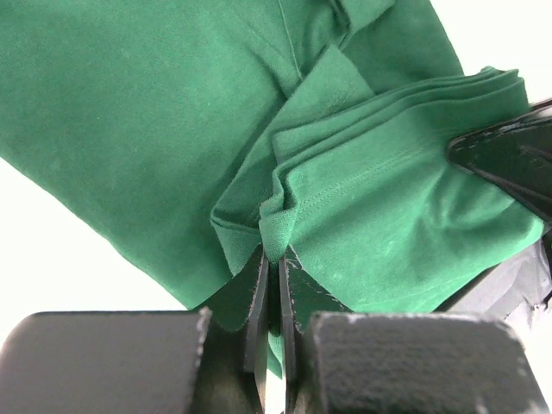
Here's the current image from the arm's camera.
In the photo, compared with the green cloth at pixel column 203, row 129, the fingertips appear lower.
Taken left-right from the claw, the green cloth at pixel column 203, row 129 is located 3.2 centimeters left.
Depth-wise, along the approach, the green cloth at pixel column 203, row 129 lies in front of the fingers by 4.4 centimeters.
